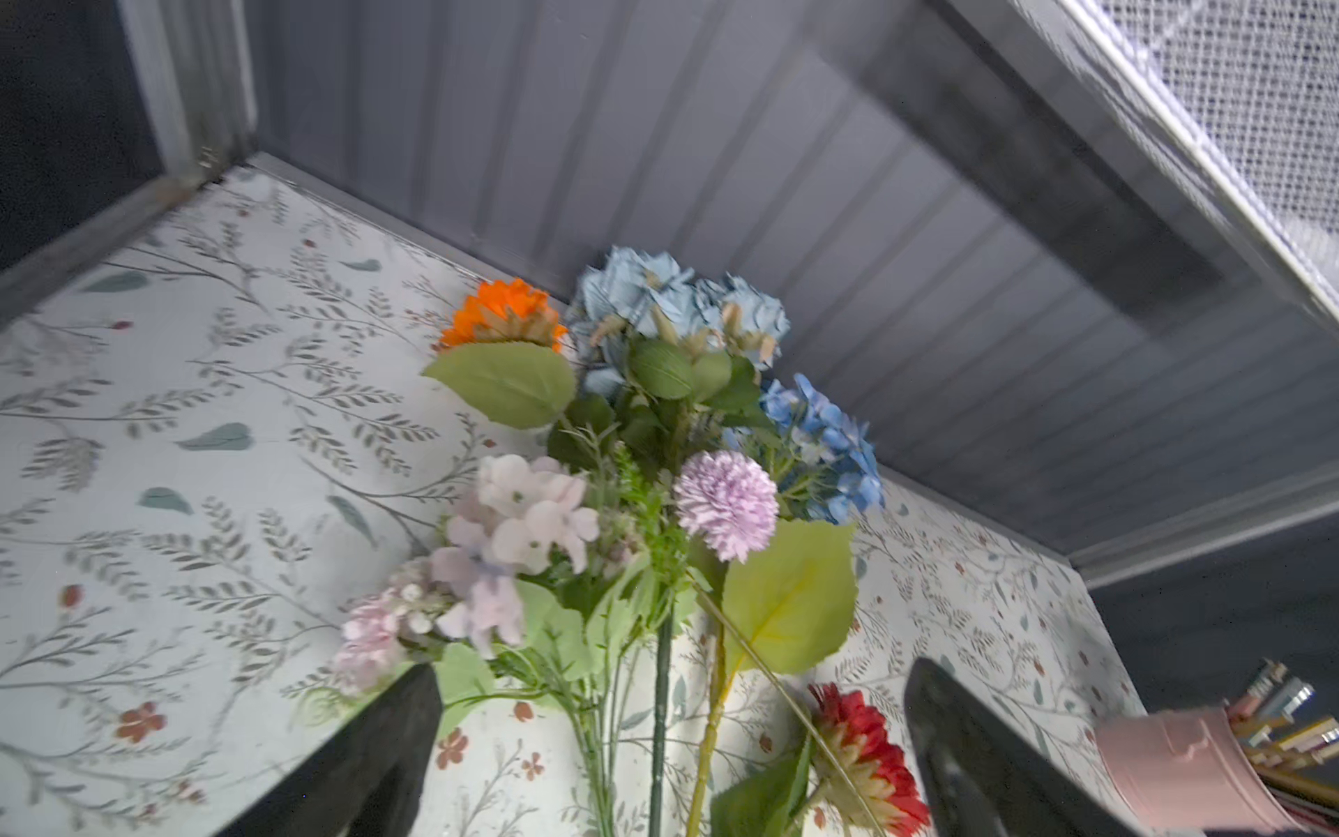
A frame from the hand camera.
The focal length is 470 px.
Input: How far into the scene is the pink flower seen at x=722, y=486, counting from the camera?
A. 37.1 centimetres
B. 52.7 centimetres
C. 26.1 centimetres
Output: C.
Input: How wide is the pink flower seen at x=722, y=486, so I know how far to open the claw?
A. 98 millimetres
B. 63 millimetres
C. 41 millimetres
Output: B.
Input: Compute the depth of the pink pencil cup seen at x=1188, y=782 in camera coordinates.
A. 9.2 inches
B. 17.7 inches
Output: B.
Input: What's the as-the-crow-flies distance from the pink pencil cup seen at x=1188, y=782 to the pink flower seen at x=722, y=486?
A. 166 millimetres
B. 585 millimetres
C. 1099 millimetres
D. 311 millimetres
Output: B.
